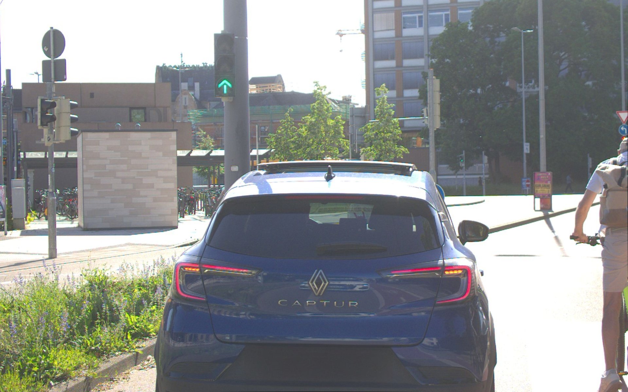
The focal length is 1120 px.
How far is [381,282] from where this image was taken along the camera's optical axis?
17.7 ft

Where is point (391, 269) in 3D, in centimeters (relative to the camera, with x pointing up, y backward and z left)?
(-37, -540, -38)

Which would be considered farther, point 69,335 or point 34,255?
point 34,255

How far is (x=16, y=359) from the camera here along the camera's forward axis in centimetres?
810

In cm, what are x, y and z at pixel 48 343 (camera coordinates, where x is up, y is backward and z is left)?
(-115, -857, 201)

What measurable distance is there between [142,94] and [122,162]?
3837 cm

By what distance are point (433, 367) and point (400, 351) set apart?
0.17m

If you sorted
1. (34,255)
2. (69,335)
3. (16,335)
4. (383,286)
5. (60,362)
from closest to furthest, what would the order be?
(383,286) < (60,362) < (16,335) < (69,335) < (34,255)

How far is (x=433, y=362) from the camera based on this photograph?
5.34 meters

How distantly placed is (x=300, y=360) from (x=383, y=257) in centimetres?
63

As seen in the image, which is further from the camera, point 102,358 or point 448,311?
point 102,358

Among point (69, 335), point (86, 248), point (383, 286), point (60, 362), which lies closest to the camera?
point (383, 286)

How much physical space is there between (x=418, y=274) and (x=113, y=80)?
215ft

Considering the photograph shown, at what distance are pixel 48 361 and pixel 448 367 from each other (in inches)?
132

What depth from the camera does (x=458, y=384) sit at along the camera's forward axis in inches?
210

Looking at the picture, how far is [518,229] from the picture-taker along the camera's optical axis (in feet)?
92.0

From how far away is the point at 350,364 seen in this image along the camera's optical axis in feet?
17.6

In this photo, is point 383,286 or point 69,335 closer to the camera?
point 383,286

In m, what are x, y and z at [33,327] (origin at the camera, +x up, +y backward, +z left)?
(-1.04, -8.66, 2.16)

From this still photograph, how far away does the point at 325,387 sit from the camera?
17.5 feet

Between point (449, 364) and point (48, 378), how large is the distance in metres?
3.24

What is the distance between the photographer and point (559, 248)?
22.1 metres

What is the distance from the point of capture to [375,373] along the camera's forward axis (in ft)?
17.9
